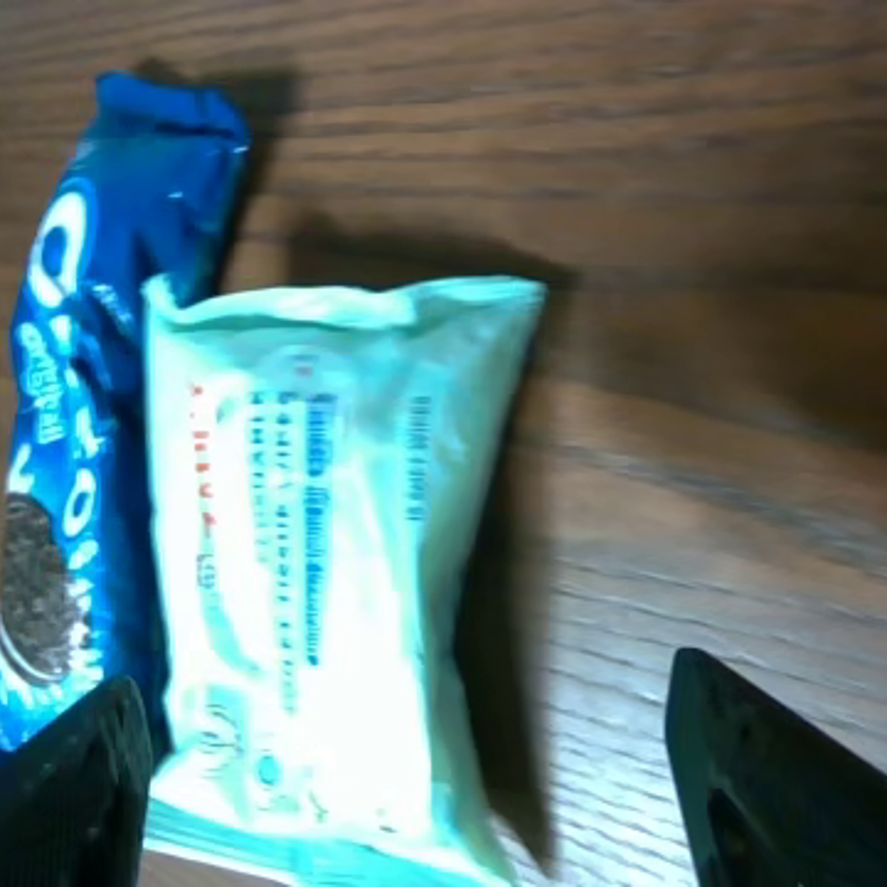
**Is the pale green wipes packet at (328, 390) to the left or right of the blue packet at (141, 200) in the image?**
right

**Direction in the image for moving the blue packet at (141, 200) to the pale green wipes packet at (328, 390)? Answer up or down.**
down

